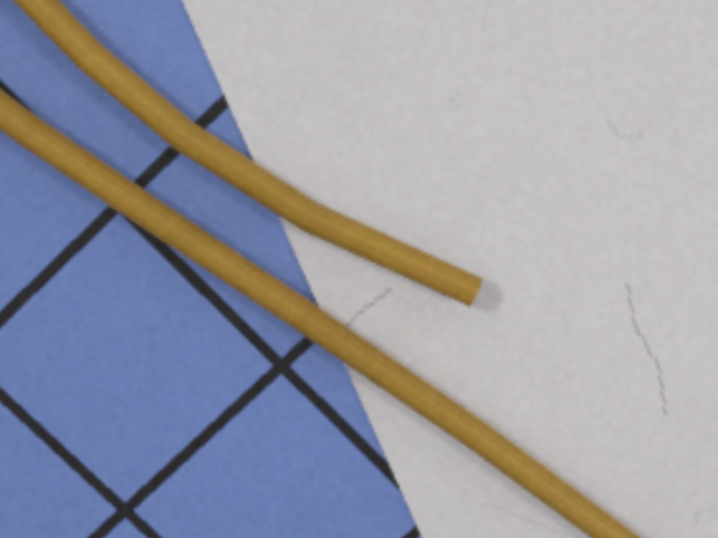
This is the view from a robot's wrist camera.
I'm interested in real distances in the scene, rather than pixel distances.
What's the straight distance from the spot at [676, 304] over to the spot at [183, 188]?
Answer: ~103 mm
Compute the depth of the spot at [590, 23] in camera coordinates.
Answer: ~239 mm
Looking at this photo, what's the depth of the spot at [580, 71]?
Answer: ~241 mm
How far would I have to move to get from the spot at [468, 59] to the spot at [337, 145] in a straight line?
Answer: ~31 mm
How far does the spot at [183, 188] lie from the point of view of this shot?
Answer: ~248 mm
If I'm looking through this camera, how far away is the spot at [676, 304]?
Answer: ~250 mm
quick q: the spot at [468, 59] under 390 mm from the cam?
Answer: yep
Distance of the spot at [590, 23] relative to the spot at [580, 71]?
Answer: ~9 mm
